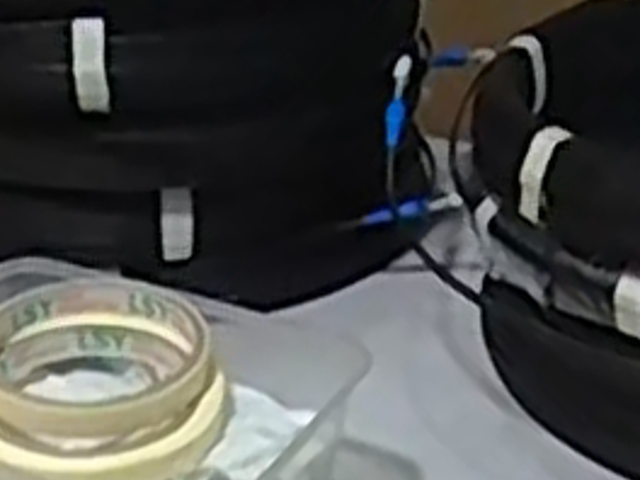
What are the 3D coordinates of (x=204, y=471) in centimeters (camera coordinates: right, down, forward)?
(-4.0, 8.0, 56.6)

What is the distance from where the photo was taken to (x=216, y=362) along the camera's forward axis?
2.007 feet

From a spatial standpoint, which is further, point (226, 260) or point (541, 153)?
point (226, 260)

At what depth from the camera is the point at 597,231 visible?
22.90 inches

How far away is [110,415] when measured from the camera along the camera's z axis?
22.34 inches

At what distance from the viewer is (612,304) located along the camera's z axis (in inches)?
23.19

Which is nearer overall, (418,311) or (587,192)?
(587,192)

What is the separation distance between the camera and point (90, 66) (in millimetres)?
662

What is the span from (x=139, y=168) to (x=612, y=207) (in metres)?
0.225

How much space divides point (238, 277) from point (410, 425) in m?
0.117

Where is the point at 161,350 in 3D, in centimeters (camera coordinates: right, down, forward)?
(-6.0, 4.2, 61.9)

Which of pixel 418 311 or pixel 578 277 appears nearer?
pixel 578 277

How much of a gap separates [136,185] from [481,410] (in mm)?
180

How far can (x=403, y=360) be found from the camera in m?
0.709

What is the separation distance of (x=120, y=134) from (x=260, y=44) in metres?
0.072

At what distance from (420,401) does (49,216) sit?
7.21 inches

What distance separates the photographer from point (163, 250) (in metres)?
0.730

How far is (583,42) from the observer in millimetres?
802

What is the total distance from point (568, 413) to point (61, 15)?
26.2cm

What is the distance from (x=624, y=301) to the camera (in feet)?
1.912

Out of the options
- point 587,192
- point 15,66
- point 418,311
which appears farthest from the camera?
point 418,311

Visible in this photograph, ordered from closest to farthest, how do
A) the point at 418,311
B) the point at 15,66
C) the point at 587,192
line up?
the point at 587,192 → the point at 15,66 → the point at 418,311

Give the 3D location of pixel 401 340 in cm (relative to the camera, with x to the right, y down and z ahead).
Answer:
(3.7, 4.5, 72.4)
